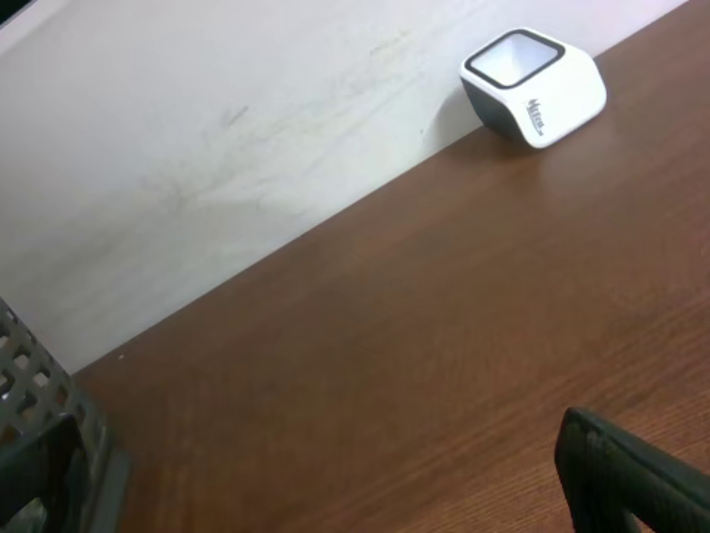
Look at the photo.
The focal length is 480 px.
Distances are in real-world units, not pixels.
(1) Next, the distance between point (648, 178) and point (317, 357). Tell me briefly.
Solution: Roughly 0.297 m in a straight line.
(2) How far does the camera sit from point (262, 504)? Tell me briefly.
Solution: About 0.319 m from the camera.
(3) I want to know how far point (262, 504) is from point (53, 194). Tell me briefly.
Solution: Straight line: 0.477 m.
(4) In three-dimensional space, how far apart are point (264, 31) and point (187, 150)? Tell me briefly.
Solution: About 0.165 m, straight-line.
(5) How far back from the lens is point (53, 194)? Tell me briefly.
Solution: I'd estimate 0.575 m.
(6) I want to know how far point (264, 31) is from the camera. Tell me briefly.
Solution: Point (264, 31) sits about 0.531 m away.
(7) Does point (552, 409) or point (317, 357) sit farther from the camera? Tell me briefly.
Solution: Point (317, 357) is the farther one.
